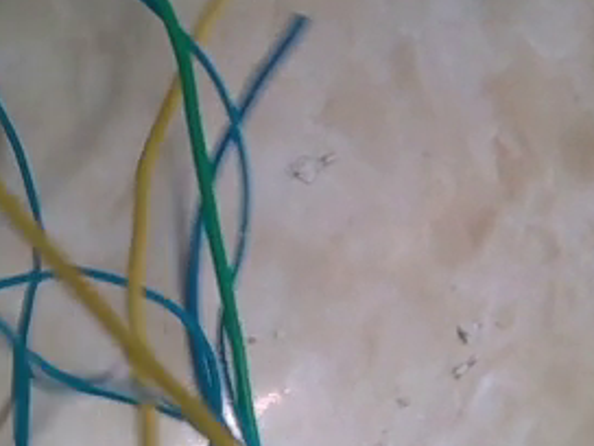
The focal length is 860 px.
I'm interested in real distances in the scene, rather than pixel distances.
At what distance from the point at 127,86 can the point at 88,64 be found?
0.42 inches

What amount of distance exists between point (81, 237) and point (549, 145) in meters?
0.164

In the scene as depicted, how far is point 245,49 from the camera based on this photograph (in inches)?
8.61

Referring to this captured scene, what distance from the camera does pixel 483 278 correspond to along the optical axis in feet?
0.861

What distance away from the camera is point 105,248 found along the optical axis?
0.192m

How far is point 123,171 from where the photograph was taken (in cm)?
19.6

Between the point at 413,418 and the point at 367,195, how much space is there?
0.206 feet

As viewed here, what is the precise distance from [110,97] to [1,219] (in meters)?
0.038

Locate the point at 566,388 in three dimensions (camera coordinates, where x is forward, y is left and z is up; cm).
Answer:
(28.0, -8.5, -5.2)

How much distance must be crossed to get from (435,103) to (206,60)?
0.078 m

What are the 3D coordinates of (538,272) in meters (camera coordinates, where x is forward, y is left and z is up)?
(0.277, -0.076, -0.015)

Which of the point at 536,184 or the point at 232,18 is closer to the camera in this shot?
the point at 232,18

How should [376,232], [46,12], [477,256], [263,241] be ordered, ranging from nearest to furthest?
[46,12] → [263,241] → [376,232] → [477,256]

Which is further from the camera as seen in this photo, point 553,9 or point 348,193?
point 553,9

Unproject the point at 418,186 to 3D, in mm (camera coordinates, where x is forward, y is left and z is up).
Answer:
(250, -34, 10)

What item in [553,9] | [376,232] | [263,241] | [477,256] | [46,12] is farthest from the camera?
[553,9]

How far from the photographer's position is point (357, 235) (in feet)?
0.770

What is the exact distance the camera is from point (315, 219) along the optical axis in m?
0.227

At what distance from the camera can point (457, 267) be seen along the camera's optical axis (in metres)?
0.256

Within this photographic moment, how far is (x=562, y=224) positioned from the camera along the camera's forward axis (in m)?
0.286

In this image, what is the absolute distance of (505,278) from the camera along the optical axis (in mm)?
268

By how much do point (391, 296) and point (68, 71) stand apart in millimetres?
107

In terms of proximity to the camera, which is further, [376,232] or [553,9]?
[553,9]
